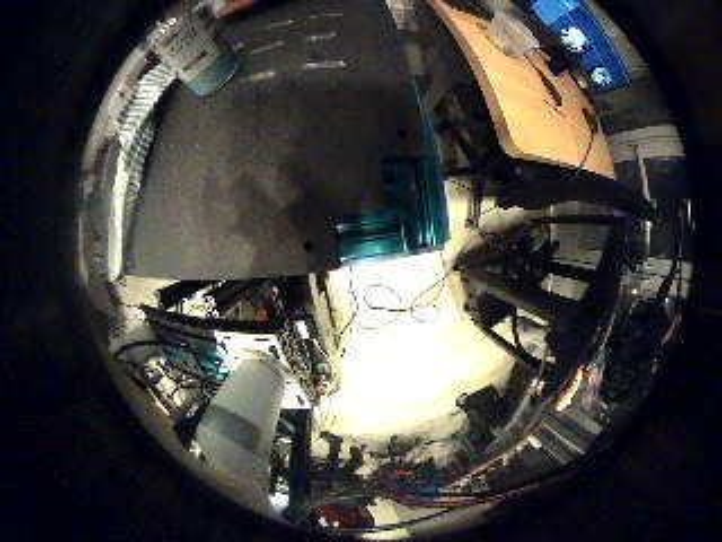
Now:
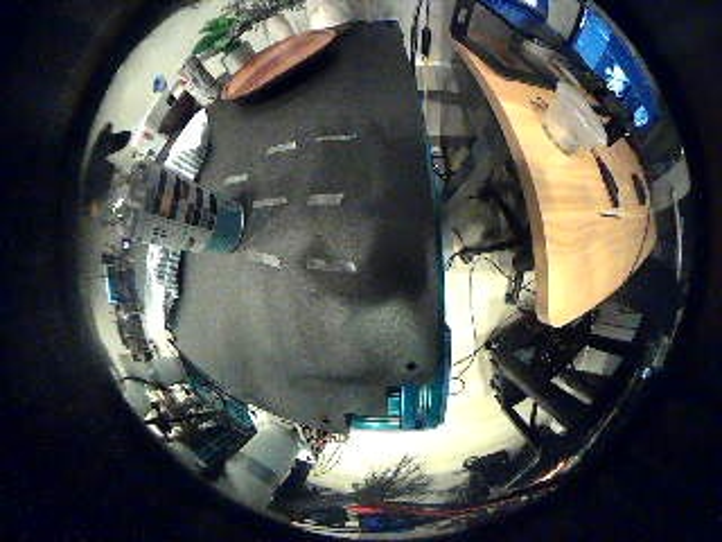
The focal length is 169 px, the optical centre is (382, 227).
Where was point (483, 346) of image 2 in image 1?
[452, 270]
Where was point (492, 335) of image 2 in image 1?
[459, 259]
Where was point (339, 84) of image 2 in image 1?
out of view
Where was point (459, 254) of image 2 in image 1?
hidden
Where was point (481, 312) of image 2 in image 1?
hidden
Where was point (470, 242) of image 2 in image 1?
hidden
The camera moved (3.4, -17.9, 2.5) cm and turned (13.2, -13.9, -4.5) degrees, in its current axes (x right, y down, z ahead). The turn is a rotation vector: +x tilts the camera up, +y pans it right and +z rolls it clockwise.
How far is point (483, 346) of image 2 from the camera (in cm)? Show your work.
Same point in image 1: (452, 270)
Lens distortion: too large to triangulate
Estimated depth ~ 78.6 cm
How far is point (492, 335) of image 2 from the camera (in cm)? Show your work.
Same point in image 1: (459, 259)
Lens distortion: too large to triangulate
Estimated depth ~ 79.5 cm
